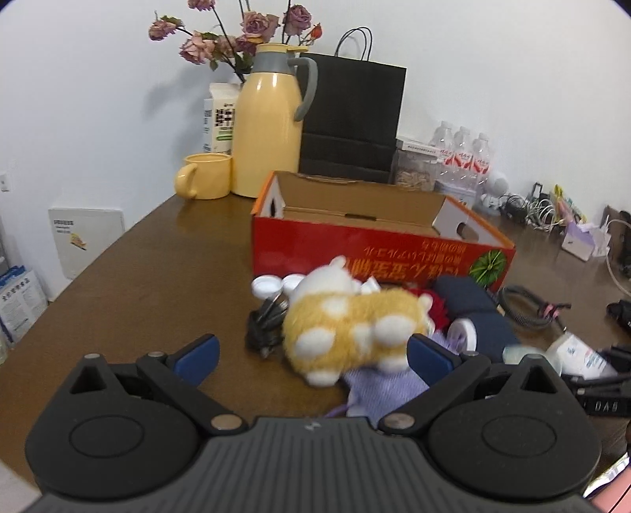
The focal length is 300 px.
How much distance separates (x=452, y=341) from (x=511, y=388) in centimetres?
18.4

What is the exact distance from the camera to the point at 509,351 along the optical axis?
185mm

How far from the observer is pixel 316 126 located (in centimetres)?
63.9

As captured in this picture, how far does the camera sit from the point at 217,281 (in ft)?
1.015

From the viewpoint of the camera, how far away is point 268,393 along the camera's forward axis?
0.196 m

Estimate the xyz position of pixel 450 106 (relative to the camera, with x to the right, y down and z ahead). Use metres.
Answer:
(0.386, -0.447, 0.685)

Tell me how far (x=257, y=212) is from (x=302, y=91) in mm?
462

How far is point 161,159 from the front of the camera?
76.8cm

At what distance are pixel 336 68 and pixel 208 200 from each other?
0.419 metres

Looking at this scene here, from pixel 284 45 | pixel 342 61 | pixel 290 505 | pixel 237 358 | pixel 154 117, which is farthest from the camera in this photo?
pixel 154 117

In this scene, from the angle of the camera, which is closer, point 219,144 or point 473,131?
point 219,144

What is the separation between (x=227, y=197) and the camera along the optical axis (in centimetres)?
56.1

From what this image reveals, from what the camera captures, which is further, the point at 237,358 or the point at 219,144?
the point at 219,144

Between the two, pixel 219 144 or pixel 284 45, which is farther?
pixel 219 144

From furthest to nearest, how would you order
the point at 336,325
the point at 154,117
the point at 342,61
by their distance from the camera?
the point at 154,117 > the point at 342,61 > the point at 336,325

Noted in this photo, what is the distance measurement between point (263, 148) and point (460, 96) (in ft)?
1.949

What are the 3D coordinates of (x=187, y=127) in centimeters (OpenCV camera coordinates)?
(-36.4, -39.1, 72.6)

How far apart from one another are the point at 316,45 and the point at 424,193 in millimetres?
496

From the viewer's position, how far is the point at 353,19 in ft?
1.893

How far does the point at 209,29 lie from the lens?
1.909ft

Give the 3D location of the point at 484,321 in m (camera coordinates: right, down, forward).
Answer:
(0.164, 0.056, 0.247)

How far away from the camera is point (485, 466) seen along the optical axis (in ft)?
0.130

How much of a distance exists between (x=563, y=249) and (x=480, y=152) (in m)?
0.371
